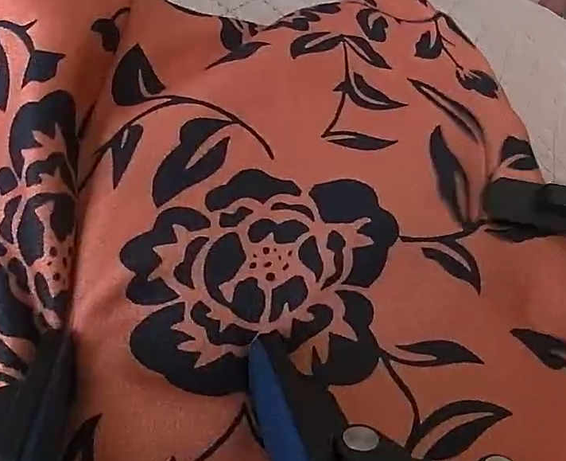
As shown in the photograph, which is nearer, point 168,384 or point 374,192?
point 168,384

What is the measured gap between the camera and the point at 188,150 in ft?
0.434

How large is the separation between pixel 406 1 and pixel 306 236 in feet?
0.507

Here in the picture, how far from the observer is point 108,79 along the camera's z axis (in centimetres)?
13.6

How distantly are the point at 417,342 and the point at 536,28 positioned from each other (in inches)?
23.99

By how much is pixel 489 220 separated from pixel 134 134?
12.5 centimetres

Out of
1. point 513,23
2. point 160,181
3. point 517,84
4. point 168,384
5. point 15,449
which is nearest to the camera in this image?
point 15,449

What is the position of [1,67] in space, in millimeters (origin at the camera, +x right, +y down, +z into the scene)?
(-81, -50, 123)

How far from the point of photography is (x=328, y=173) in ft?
0.485

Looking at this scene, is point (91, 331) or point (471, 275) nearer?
point (91, 331)

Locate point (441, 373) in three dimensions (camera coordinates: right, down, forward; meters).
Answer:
(0.046, 0.039, 0.128)

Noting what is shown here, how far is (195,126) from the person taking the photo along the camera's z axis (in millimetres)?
138

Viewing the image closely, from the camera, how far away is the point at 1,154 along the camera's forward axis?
11.4cm

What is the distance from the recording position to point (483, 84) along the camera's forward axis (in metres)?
0.206

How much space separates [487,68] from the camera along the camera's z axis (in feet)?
0.700

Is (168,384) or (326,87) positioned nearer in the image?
(168,384)

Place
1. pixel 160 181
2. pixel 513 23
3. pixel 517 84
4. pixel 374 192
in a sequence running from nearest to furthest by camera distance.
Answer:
pixel 160 181 → pixel 374 192 → pixel 517 84 → pixel 513 23

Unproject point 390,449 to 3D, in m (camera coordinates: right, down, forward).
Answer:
(0.021, 0.038, 0.079)

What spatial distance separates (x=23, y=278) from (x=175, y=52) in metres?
0.092

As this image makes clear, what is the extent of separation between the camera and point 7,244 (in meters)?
0.105

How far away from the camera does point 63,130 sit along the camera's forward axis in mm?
117

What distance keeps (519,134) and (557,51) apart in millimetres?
474
